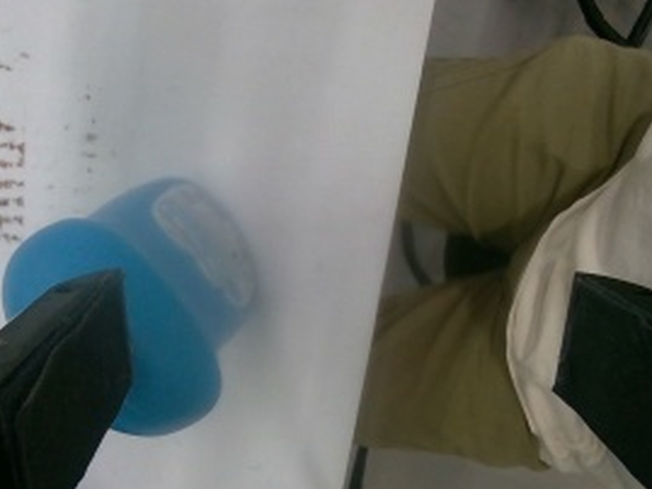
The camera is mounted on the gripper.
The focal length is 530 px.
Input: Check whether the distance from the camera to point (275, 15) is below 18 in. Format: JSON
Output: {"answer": true}
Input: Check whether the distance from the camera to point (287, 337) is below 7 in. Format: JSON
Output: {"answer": false}
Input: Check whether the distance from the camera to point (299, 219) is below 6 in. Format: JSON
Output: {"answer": false}
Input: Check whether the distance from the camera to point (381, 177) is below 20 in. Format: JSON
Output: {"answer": true}
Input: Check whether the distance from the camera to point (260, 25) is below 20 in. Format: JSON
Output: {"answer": true}
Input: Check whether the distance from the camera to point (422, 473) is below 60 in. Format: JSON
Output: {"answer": true}
